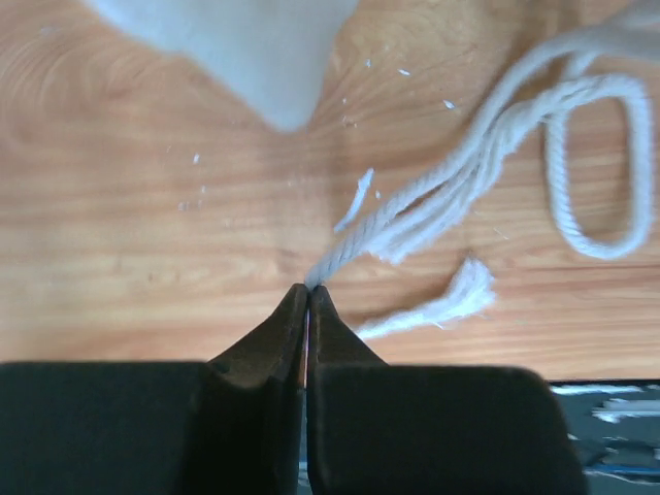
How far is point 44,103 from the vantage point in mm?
175

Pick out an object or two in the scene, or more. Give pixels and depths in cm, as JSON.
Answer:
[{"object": "pale fabric", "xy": [248, 52], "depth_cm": 15.4}]

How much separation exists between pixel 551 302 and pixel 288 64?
158mm

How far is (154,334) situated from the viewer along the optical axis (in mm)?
232

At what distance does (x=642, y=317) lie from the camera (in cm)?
18.4

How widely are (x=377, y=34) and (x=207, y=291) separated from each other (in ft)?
0.48

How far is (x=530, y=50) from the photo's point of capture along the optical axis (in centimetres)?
14.2

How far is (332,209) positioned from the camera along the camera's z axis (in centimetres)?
18.1

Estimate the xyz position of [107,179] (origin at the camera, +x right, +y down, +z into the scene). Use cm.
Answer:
(-10.4, -3.1, 18.9)

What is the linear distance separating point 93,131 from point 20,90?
0.113 feet

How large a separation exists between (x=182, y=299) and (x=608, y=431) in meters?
0.25

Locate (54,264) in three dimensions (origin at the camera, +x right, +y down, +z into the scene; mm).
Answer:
(-149, 11, 217)

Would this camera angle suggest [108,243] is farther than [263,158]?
Yes

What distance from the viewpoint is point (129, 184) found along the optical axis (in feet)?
0.62

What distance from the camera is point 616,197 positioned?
0.530 ft

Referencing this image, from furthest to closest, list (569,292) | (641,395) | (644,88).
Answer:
(641,395) → (569,292) → (644,88)

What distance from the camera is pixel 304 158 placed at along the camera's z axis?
0.563ft

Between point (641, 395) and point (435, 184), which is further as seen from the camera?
point (641, 395)
